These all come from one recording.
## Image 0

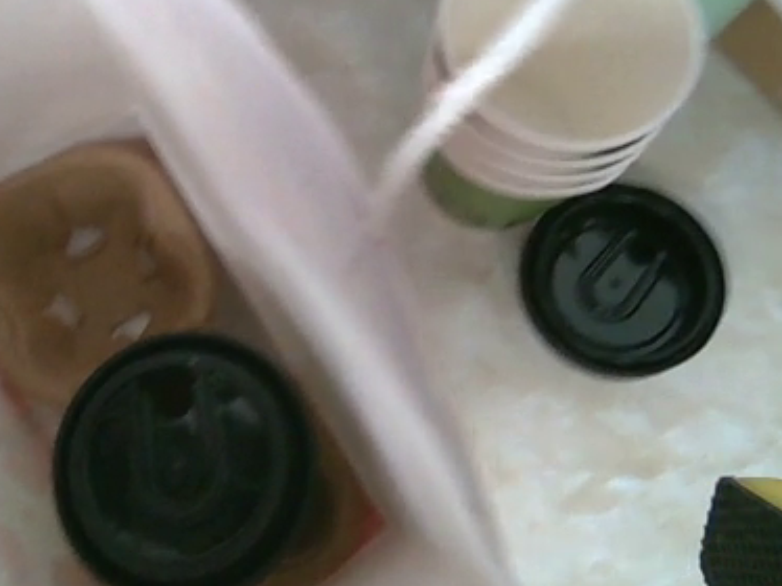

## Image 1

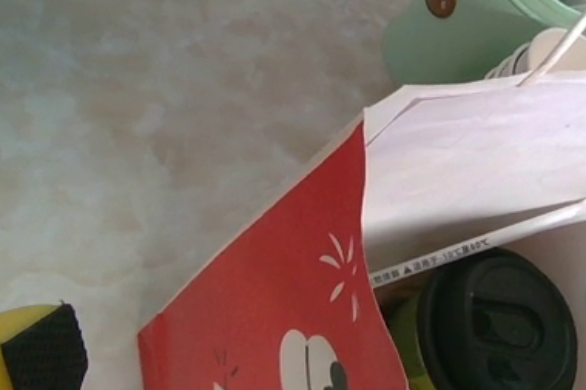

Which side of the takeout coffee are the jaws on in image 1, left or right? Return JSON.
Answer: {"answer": "left"}
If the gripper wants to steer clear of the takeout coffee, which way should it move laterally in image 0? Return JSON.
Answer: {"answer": "right"}
